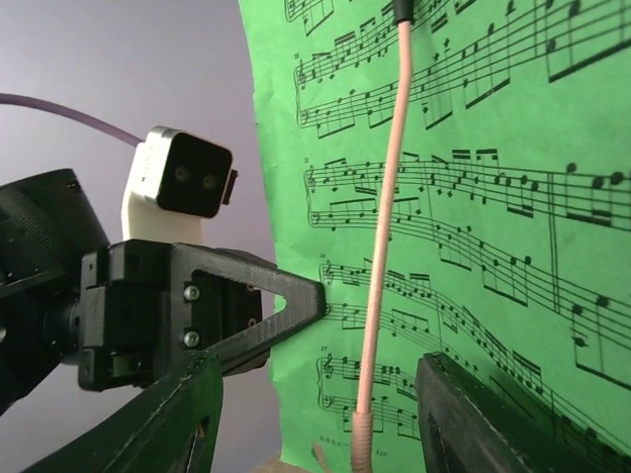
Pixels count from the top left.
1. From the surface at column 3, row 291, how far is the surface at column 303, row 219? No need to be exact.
That's roughly 19 cm.
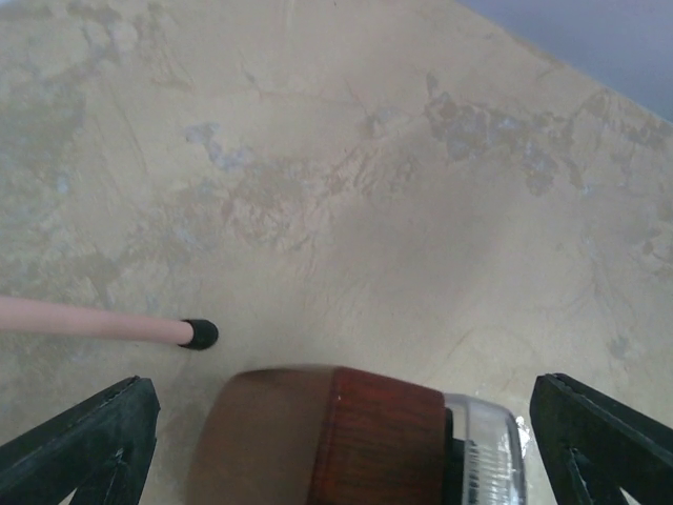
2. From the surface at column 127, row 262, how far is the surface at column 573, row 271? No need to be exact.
That's roughly 36 cm.
